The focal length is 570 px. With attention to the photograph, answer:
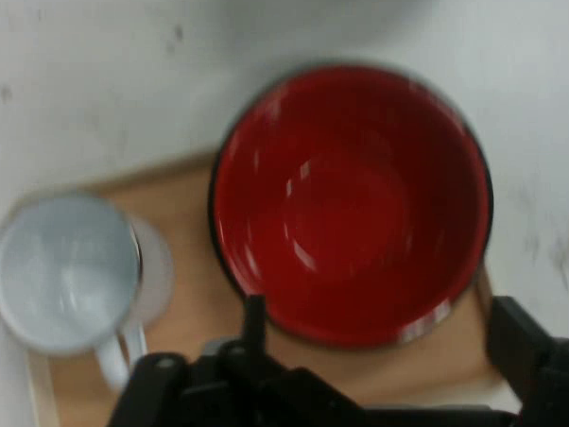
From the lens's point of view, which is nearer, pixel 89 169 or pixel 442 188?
pixel 442 188

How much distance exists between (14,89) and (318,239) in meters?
0.243

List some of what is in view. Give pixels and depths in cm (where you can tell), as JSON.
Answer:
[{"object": "tray", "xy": [181, 298], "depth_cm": 37.9}, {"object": "mug", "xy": [63, 270]}, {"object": "red bowl", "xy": [352, 200], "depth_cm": 36.6}]

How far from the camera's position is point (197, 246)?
0.383 m

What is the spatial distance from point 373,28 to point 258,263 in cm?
17.8

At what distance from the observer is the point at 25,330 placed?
0.957 feet

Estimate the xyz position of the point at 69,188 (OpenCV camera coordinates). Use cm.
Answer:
(-14.9, -1.7, 39.9)

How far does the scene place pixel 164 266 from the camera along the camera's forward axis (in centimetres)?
35.8

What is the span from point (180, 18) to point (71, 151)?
121 mm

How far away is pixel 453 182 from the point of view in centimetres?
32.7

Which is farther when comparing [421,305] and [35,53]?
[35,53]

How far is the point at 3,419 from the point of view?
0.381m

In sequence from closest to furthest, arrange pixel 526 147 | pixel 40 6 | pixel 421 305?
1. pixel 421 305
2. pixel 526 147
3. pixel 40 6

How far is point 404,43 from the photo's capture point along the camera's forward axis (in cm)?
38.4

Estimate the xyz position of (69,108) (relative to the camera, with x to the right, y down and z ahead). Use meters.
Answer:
(-0.152, -0.075, 0.406)

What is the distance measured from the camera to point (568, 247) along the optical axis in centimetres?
35.9

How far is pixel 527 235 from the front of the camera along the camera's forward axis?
1.187 feet

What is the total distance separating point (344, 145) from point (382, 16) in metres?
0.098
